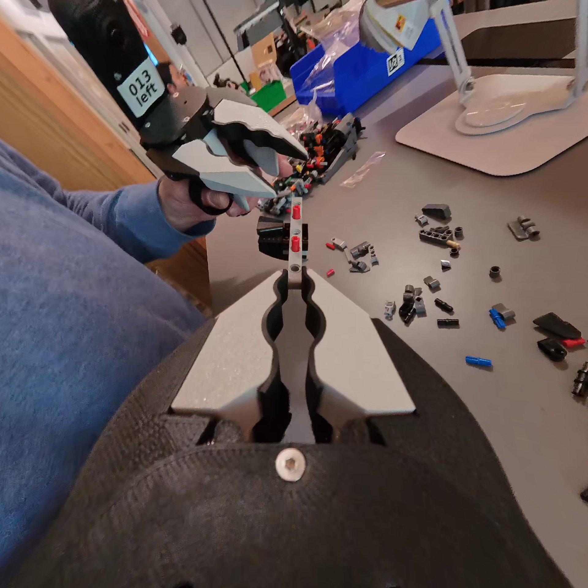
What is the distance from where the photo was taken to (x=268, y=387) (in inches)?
2.74

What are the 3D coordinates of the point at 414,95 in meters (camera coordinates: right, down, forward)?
(0.227, -0.376, 0.466)

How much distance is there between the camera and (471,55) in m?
0.452

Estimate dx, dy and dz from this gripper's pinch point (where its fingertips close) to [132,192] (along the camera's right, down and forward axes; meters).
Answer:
(-0.203, -0.112, 0.157)

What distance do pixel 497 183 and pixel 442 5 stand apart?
0.224 metres

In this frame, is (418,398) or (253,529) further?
(418,398)

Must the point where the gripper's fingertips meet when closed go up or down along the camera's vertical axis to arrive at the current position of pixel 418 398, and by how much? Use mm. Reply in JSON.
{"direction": "down", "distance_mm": 43}

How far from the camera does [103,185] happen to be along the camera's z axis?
636 millimetres

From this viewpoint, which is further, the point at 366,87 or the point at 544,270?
the point at 366,87

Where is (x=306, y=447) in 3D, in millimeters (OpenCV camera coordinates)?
(3, 32, 52)

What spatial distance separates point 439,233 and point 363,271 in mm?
86

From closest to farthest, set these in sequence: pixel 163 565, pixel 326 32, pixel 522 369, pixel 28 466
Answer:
1. pixel 163 565
2. pixel 28 466
3. pixel 522 369
4. pixel 326 32

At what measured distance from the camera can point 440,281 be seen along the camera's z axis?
239 millimetres

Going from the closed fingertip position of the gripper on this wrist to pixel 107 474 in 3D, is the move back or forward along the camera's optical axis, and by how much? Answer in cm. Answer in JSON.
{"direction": "back", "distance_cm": 10.2}

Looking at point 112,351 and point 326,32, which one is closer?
point 112,351

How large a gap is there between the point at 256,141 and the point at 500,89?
1.273ft

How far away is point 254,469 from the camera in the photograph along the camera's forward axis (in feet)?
0.159

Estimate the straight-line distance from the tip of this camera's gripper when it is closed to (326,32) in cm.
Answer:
60.7

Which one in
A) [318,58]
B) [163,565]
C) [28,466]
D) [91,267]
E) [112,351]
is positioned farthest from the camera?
[318,58]

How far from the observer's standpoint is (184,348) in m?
0.081

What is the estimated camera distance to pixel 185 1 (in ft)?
15.146

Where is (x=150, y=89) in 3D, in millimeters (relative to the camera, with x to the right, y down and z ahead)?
(-127, -181, 218)

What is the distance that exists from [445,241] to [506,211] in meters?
0.065

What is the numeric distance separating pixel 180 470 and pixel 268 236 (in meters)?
0.132

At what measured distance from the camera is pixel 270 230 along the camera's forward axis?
0.157 m

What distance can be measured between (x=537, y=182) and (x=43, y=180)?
0.556 m

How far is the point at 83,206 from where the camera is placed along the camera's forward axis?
324mm
